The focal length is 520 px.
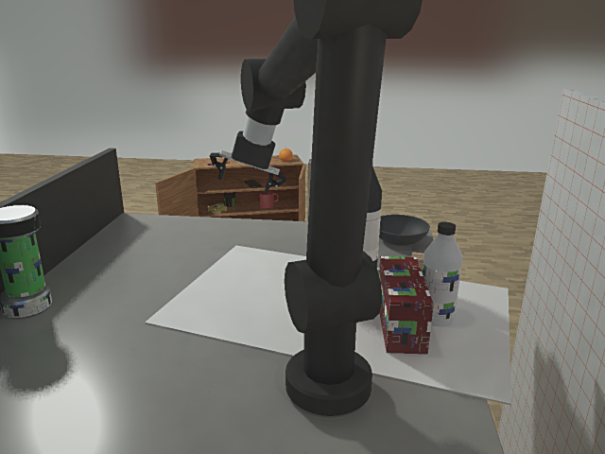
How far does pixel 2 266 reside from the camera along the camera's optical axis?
91.6 cm

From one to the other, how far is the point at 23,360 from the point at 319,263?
52.7 centimetres

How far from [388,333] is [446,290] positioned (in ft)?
0.466

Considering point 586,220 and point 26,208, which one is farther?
point 586,220

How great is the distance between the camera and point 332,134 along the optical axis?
1.877 ft

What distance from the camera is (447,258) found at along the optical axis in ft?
2.874

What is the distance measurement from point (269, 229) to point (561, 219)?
0.705 meters

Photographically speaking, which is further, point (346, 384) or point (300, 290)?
point (346, 384)

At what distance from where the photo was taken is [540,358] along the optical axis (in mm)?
1290

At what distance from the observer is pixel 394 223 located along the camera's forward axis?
4.395 ft

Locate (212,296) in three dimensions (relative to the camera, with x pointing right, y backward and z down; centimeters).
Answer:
(-17.8, -101.7, 13.7)

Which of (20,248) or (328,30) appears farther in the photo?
(20,248)

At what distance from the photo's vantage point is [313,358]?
28.12 inches

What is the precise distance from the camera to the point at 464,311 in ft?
3.186

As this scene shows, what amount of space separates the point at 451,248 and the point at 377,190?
212 millimetres

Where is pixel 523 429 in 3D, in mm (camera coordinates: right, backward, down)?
(594, -1389, 546)

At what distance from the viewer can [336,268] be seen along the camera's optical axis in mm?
647
